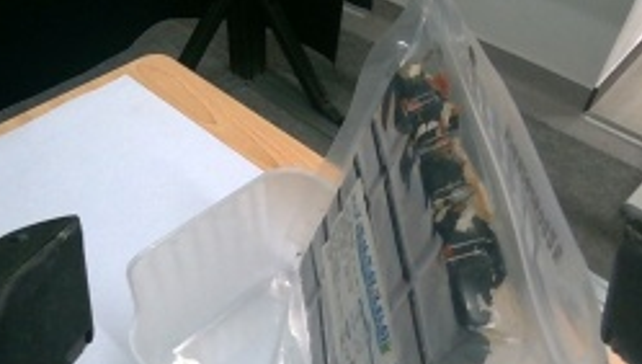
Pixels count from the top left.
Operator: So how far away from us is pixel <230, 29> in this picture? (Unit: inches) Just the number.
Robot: 63.0
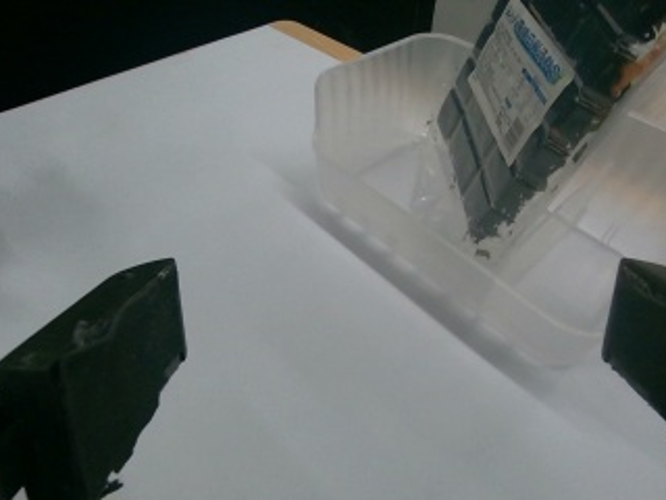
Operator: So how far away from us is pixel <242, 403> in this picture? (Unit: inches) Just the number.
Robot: 9.7
